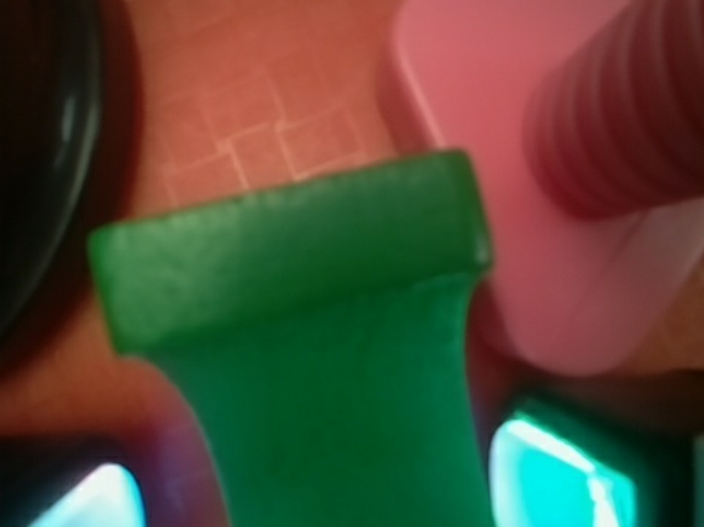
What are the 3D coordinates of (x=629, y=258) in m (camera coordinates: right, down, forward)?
(0.032, -0.001, 0.056)

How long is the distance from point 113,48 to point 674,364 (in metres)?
0.092

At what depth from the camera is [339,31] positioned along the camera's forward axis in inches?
2.66

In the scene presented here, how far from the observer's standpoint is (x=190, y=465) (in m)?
0.064

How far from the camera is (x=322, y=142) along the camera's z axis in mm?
67

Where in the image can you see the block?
(322,414)

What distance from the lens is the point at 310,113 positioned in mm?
67

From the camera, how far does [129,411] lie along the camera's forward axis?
64 mm

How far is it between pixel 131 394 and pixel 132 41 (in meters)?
0.050

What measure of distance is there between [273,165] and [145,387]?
1.41 inches

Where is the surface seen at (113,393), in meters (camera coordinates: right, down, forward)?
(-0.034, 0.018, 0.064)

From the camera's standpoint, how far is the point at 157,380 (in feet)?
0.213

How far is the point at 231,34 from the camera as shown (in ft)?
0.219

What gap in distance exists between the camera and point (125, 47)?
66 mm

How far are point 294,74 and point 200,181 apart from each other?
20 mm
